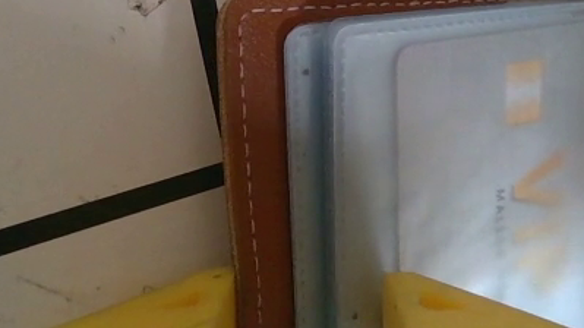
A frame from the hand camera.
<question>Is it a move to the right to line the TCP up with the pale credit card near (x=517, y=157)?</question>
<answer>Yes</answer>
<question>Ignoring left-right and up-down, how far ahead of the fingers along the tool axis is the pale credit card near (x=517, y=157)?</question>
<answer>About 1.8 centimeters</answer>
